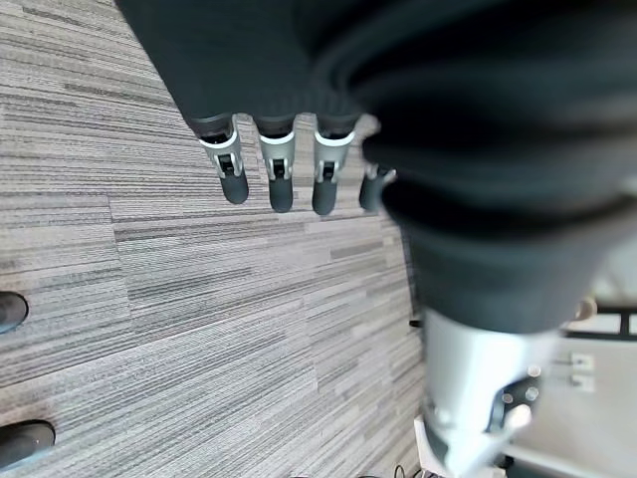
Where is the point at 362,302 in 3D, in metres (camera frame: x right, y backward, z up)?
(0.132, -1.075, -0.151)

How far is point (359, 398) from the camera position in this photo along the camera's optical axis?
1031 mm

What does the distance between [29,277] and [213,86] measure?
617mm

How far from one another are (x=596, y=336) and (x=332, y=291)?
80.9 centimetres

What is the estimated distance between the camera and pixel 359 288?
3.514 feet

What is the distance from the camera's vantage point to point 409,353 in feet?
4.17

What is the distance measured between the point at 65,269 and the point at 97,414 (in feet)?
0.85

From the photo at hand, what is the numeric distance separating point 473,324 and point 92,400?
680 millimetres

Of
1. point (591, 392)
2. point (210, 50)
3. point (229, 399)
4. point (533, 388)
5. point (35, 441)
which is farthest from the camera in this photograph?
point (591, 392)

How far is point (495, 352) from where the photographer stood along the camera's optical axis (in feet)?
0.29

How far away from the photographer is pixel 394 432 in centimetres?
115.6

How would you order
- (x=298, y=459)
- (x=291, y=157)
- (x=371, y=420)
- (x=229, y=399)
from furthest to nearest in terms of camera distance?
1. (x=371, y=420)
2. (x=298, y=459)
3. (x=229, y=399)
4. (x=291, y=157)

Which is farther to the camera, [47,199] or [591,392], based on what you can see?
[591,392]

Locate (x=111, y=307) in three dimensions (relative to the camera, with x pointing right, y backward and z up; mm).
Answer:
(-392, -567, -88)

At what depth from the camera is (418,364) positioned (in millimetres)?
1310

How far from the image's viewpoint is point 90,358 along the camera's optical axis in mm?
539

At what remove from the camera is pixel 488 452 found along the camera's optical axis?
141 millimetres

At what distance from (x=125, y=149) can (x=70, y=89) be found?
0.13 meters

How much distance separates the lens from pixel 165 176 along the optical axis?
0.65 meters

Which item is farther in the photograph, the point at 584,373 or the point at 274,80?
the point at 584,373

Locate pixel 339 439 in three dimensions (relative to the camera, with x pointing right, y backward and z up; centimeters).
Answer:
(4.6, -95.0, -55.5)

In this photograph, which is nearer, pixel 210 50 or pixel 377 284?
pixel 210 50

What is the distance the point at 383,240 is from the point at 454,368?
1.11 metres
